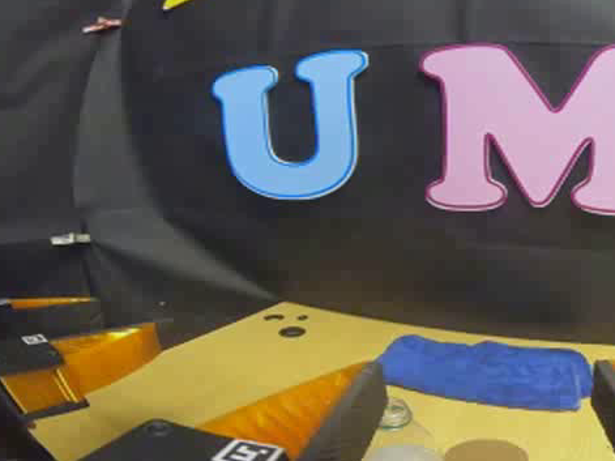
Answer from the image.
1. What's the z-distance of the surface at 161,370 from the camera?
79.3 cm
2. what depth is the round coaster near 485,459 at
41.4 cm
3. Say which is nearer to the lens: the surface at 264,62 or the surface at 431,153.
The surface at 431,153
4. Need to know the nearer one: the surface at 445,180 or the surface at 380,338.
The surface at 445,180
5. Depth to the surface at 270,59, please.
76.3 cm
